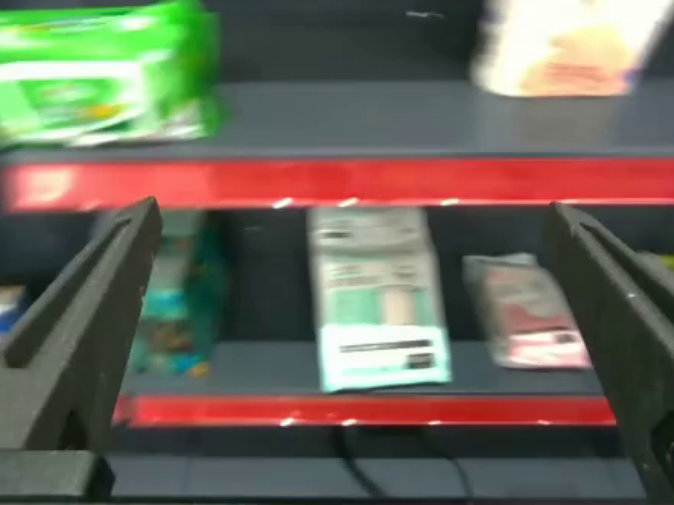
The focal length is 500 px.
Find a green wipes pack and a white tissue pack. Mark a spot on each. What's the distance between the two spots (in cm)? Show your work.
Green wipes pack: pixel (67, 70), depth ≈ 39.3 cm
White tissue pack: pixel (578, 26), depth ≈ 44.8 cm
Difference across the image ≈ 43.8 cm
Depth difference = 44.8 - 39.3 = 5.5 cm
Total distance = sqrt(difference across the image^2 + depth difference^2) = sqrt(43.8^2 + 5.5^2) = 44.1 cm
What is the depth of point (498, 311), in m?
0.78
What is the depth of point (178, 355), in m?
0.76
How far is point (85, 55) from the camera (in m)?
0.39
